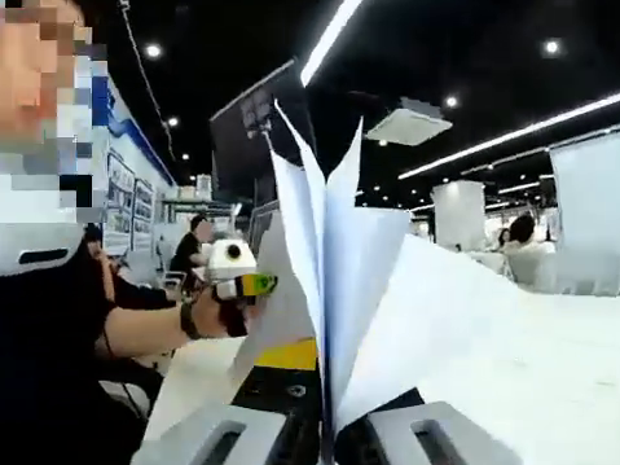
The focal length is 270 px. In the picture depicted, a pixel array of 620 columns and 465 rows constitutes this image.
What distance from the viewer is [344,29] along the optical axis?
1.66 meters

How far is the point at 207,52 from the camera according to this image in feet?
7.47

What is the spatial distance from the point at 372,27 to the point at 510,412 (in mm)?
2809

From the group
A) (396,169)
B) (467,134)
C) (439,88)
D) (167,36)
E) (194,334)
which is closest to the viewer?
(194,334)

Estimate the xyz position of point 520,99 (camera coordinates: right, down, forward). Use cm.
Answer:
(288.8, -180.5, 257.1)

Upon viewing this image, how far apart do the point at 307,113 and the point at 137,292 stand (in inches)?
64.86

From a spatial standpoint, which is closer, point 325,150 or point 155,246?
point 155,246

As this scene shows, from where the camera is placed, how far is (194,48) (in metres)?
2.18

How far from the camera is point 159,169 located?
168.48 inches

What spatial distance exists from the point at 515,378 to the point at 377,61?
3.05 metres

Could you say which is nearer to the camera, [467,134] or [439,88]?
[439,88]

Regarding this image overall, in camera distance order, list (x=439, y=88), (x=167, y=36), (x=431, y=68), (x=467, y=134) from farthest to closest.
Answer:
1. (x=467, y=134)
2. (x=439, y=88)
3. (x=431, y=68)
4. (x=167, y=36)

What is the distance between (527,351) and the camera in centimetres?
36.8

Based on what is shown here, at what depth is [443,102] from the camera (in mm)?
3057

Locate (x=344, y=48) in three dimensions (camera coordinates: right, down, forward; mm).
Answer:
(332, -1872, 2309)

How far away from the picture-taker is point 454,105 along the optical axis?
3.05 metres

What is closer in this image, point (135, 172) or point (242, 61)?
point (242, 61)

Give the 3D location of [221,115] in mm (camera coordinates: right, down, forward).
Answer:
(-404, -517, 1103)

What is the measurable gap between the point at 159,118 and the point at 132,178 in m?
1.08

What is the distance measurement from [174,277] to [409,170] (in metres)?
4.57

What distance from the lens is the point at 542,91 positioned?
2244mm

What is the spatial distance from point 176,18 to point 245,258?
2659mm

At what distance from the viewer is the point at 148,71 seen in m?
2.38
